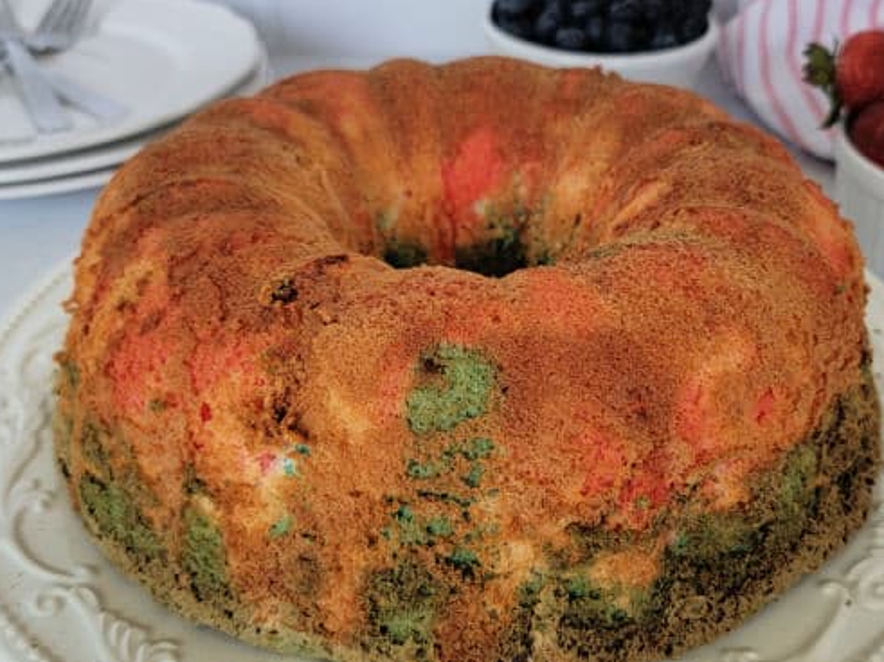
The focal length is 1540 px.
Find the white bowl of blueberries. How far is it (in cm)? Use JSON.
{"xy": [607, 22], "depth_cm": 70.7}
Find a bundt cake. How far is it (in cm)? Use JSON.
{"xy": [469, 375], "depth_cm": 44.8}
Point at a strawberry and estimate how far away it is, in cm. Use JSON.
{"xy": [859, 69], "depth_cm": 65.2}
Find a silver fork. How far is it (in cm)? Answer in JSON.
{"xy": [13, 49], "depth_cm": 72.3}
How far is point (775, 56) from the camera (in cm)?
75.5
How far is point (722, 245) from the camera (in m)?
0.483
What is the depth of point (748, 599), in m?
0.473
